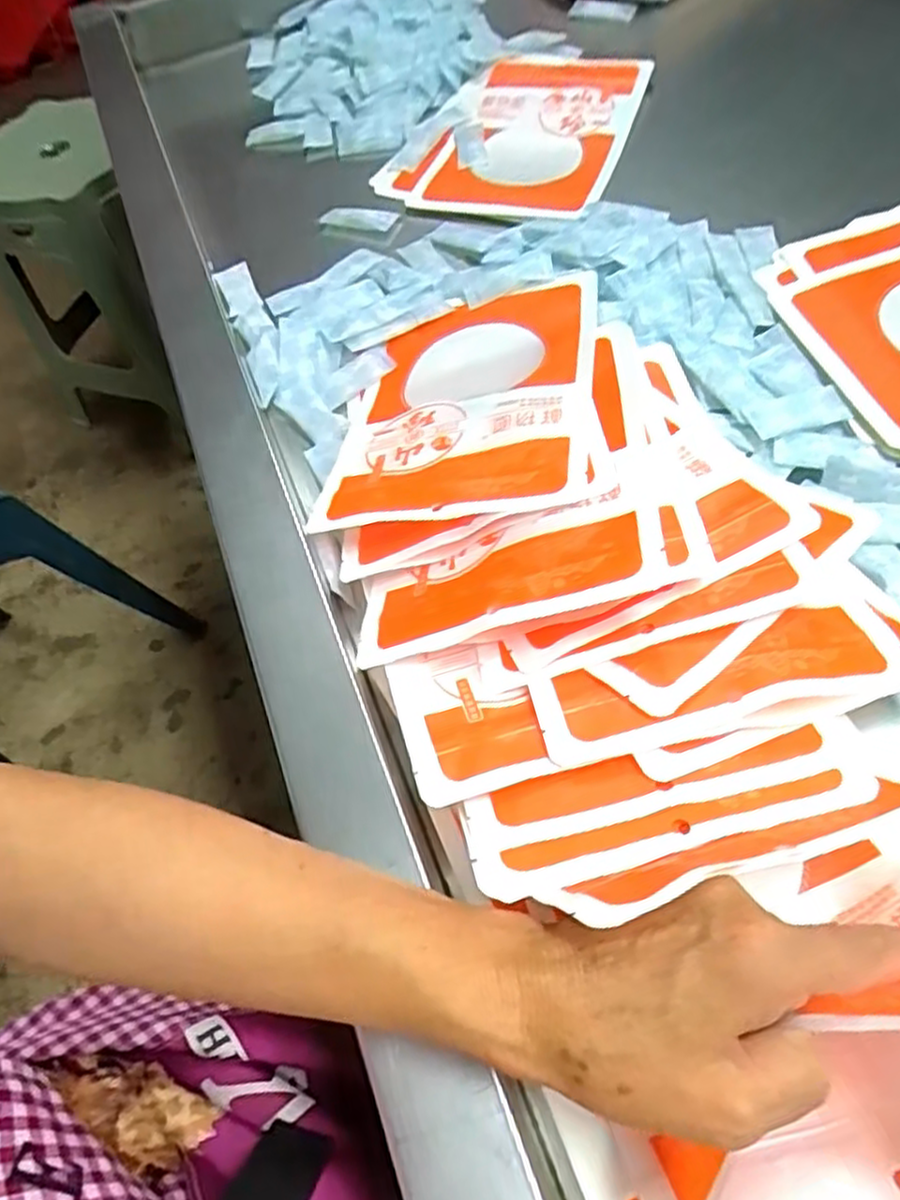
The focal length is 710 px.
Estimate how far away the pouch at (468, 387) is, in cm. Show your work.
Edge pixels: (322, 489), (583, 488)
Real size ≈ 17.3 cm
Size in the image = √((583 - 322)² + (489 - 488)²) = 261 px
Distance = focal length · real size / size in the image = 710 · 17.3 / 261 = 47.1 cm
